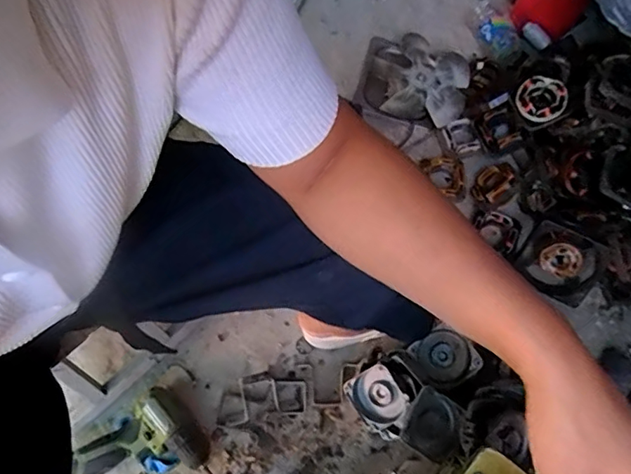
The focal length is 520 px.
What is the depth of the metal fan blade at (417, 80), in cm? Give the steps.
Endpoints: (416, 33), (416, 118)
Real size ≈ 15.8 cm
Size in the image = 118 - 33 = 85 px
Depth = focal length × real size / size in the image = 520 × 15.8 / 85 = 96.7 cm
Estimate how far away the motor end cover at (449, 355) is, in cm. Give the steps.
Endpoints: (434, 327), (470, 378)
Real size ≈ 9.2 cm
Size in the image = √((470 - 434)² + (378 - 327)²) = 62 px
Depth = focal length × real size / size in the image = 520 × 9.2 / 62 = 77.2 cm
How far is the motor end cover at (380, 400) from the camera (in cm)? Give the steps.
Endpoints: (359, 373), (396, 422)
Real size ≈ 9.0 cm
Size in the image = √((396 - 359)² + (422 - 373)²) = 61 px
Depth = focal length × real size / size in the image = 520 × 9.0 / 61 = 76.7 cm
